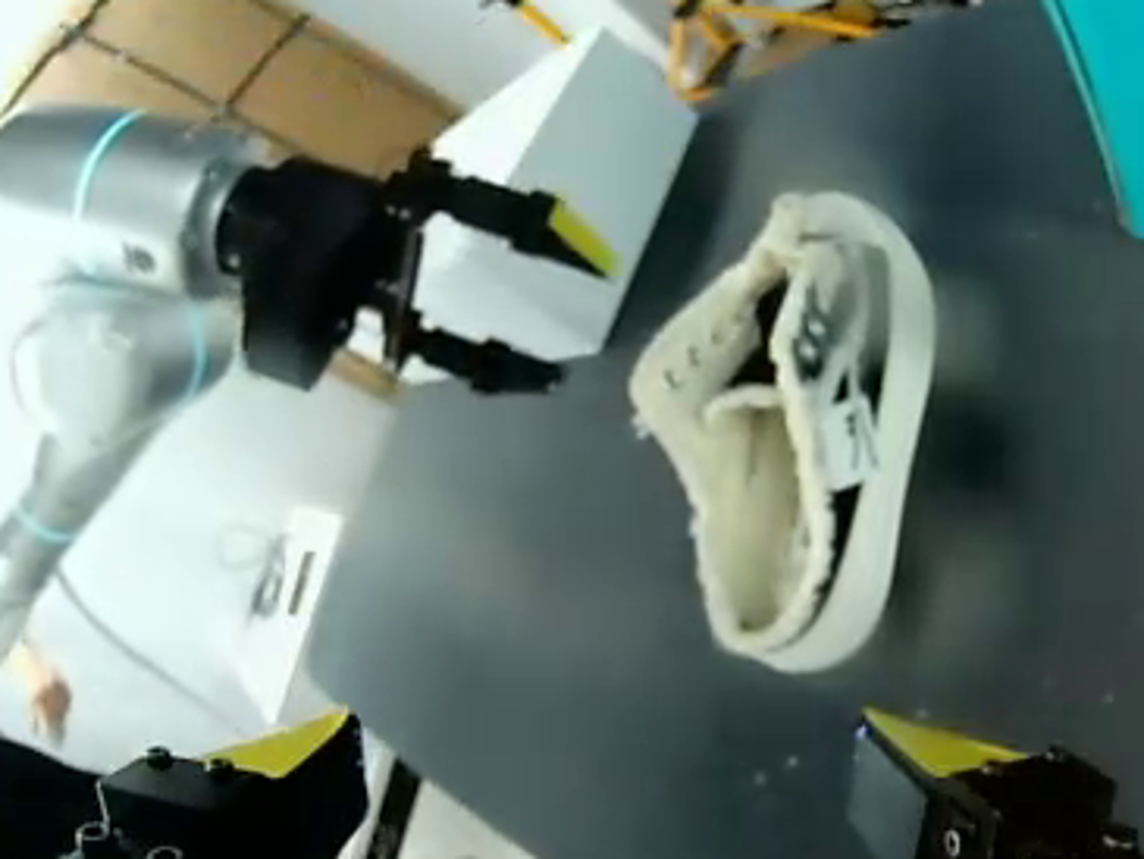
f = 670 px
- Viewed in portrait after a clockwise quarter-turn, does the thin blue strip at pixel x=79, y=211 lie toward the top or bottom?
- Top.
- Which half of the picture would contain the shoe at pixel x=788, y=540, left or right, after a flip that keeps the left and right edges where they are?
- Right.
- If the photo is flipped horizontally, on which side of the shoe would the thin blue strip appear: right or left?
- Right.
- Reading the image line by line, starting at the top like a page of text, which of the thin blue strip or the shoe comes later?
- The shoe.
